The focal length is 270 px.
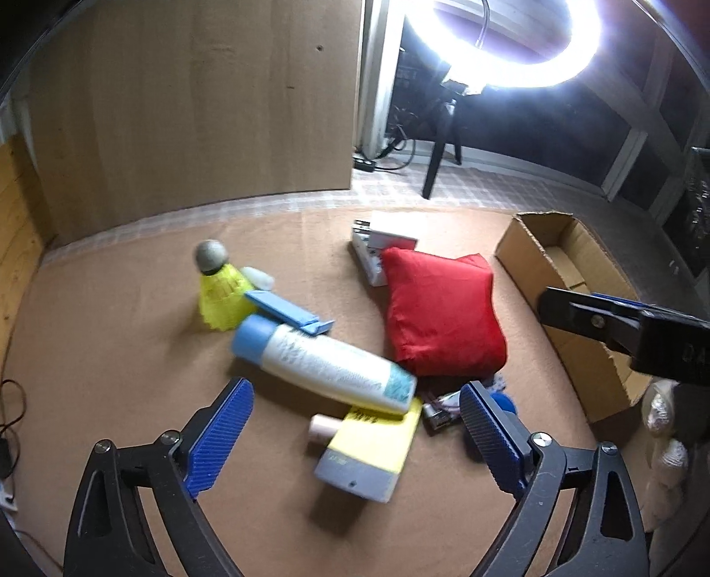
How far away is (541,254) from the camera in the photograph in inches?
9.63

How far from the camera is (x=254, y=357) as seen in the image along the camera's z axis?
0.204m

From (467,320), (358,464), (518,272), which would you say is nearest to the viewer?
(358,464)

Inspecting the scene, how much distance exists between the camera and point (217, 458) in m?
0.070

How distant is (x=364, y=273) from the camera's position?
30.4cm

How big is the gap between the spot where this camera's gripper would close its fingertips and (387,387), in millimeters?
73

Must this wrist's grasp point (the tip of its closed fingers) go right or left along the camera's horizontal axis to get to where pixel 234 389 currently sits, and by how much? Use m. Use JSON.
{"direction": "left", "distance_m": 0.044}

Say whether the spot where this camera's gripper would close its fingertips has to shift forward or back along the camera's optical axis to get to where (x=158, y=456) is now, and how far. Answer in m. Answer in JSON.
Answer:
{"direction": "back", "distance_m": 0.079}

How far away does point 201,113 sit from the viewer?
0.750ft

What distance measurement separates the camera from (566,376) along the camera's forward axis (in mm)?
201

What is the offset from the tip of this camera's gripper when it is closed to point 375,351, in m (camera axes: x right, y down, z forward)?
(0.018, 0.013, 0.115)

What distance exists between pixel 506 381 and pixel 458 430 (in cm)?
6.4

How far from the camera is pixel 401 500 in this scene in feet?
0.531

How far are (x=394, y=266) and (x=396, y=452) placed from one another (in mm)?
157

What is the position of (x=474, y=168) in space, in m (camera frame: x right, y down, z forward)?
(0.240, -0.263, 0.467)

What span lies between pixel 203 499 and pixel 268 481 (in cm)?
7.0

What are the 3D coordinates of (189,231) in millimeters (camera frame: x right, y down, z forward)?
(-225, -93, 315)

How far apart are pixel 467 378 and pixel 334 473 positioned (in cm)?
13.9

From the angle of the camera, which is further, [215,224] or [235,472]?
[215,224]

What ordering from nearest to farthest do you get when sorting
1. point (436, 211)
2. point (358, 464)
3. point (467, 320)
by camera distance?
point (358, 464)
point (467, 320)
point (436, 211)

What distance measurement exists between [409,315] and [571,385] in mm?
181

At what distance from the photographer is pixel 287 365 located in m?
0.201

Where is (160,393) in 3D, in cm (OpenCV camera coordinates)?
(-21.1, 10.2, 22.9)

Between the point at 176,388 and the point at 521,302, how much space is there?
0.382 m

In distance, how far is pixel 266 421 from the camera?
211 mm

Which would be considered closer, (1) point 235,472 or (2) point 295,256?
(1) point 235,472
